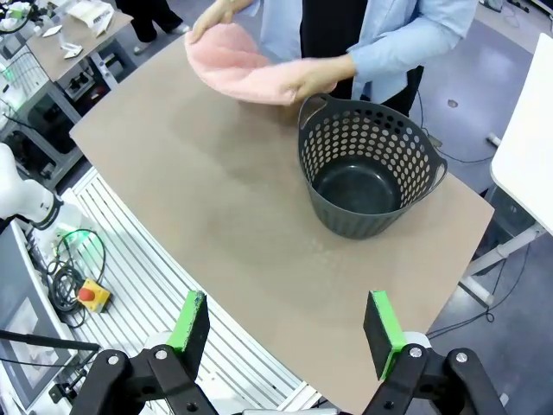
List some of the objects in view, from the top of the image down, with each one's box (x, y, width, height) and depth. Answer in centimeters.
white table: [461, 34, 92, 272]; 70.8 cm
white table: [0, 46, 82, 142]; 147.1 cm
dark gray plastic basket: [298, 94, 150, 145]; 71.9 cm

